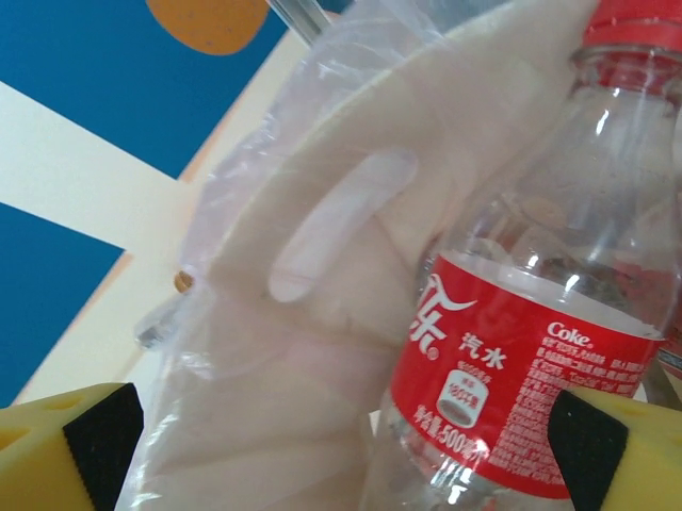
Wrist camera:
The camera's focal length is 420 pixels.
Q: Swinging the camera left or right would put the red cap at (x=621, y=21) farther from the centre of view. Which is it?
Options: right | left
A: left
Q: If the camera rolled a full turn around its lens axis, which side of the image would the bottle at (x=529, y=313) be on, left or right?
Options: left | right
A: right
Q: For someone looking through this camera's viewfinder, is the red cap at (x=621, y=21) on their right or left?
Options: left | right
A: right
